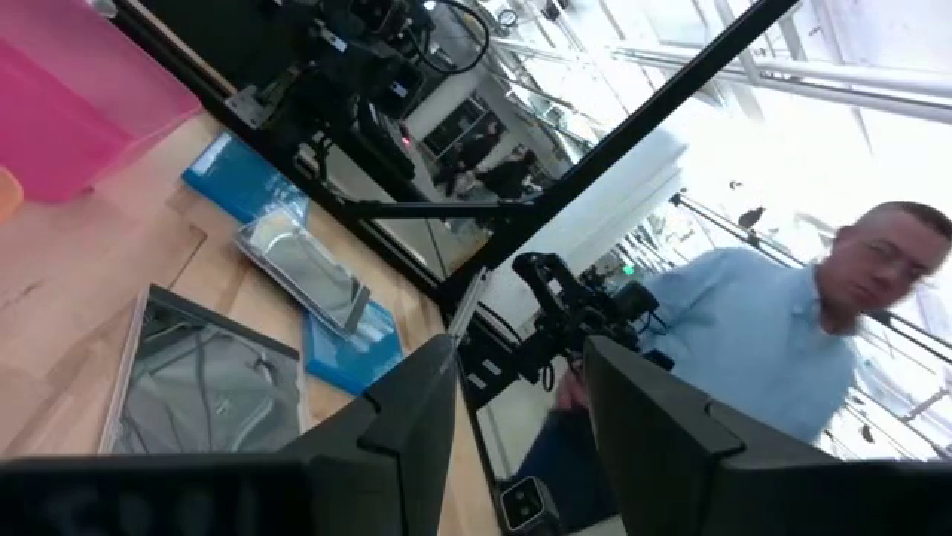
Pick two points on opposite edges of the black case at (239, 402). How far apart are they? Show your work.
Real size ≈ 12.3 cm
Edge pixels: (130, 369), (302, 422)
Size in the image = sqrt((302 - 130)^2 + (422 - 369)^2) = 180 px
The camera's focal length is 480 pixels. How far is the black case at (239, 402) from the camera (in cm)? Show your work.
Depth = focal length * real size / size in the image = 480 * 12.3 / 180 = 32.8 cm
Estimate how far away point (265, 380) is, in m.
0.372
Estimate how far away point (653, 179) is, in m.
3.267
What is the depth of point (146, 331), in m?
0.317
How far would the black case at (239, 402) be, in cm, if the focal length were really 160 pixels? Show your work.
Depth = focal length * real size / size in the image = 160 * 12.3 / 180 = 10.9 cm
